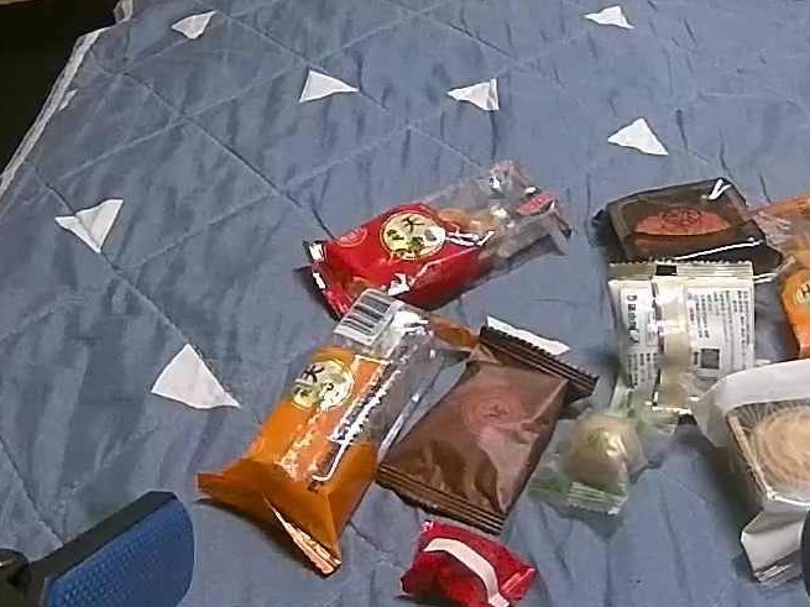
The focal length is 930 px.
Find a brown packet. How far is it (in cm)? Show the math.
Pixel: (461, 464)
Endpoints: (439, 398), (536, 463)
Apparent span = √((536 − 439)² + (463 − 398)²) = 117 px
Physical span ≈ 4.8 cm
Depth = focal length × physical span / apparent span = 930 × 4.8 / 117 = 38.2 cm
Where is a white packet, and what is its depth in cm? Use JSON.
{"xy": [805, 430], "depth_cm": 34.2}
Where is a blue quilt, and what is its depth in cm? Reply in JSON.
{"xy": [125, 313], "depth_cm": 41.0}
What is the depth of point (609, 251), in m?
0.47
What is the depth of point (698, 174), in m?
0.53
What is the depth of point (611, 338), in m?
0.42
